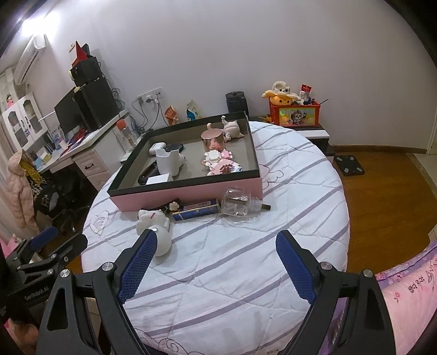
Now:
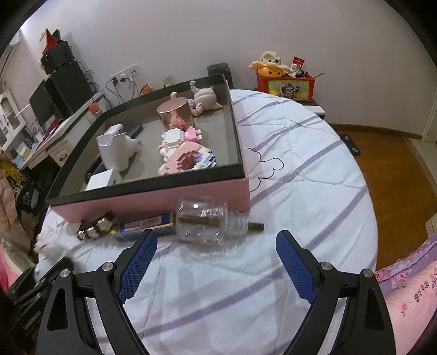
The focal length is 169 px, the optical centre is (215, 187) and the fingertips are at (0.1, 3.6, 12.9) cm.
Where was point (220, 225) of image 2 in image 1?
[246, 204]
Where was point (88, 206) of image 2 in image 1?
[152, 195]
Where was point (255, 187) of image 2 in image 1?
[266, 187]
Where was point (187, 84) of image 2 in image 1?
[218, 117]
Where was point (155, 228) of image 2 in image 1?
[206, 207]
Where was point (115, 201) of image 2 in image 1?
[182, 190]
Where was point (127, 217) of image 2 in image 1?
[186, 202]
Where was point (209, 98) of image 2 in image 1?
[234, 129]
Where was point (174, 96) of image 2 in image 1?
[209, 126]
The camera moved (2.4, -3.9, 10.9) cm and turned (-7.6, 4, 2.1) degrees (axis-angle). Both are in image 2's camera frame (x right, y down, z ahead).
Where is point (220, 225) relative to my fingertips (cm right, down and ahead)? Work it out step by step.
Match in image 1: (246, 204)
Lens distortion: small
With the camera's turn undone = (246, 204) rotated by (7.6, -4, -2.1) degrees = (234, 181)
Disparity in y = 181 - 225 = -44 px
Pixels from centre = 181 - 187 = -6 px
Depth = (focal length * move down - pixels from centre * move ahead) / disparity = (169 * (-3.9) - (-6) * 10.9) / (-44) = (-659.1 - (-65.4)) / (-44) = -593.7 / (-44) = 13.5 cm
Right of the camera = (x - centre x) * depth / focal length = (220 - 215) * 13.5 / 169 = 0.4 cm
Down from the camera = (y - centre y) * depth / focal length = (225 - 187) * 13.5 / 169 = 3.0 cm
Offset = (right, down, depth) - fingertips = (0.4, 3.0, 13.5) - (0.1, 3.6, 12.9) = (0.3, -0.6, 0.6) cm
If I closed now, would that point be between the fingertips? maybe
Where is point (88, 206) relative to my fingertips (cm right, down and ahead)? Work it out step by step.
Match in image 1: (152, 195)
Lens distortion: too large to triangulate
Estimated depth ~ 14.6 cm
Right of the camera ~ -14.0 cm
Down from the camera ~ 2.1 cm
Offset = (right, down, depth) - fingertips = (-14.0, 2.1, 14.6) - (0.1, 3.6, 12.9) = (-14.1, -1.5, 1.7) cm
If I closed now, would that point be between the fingertips? no
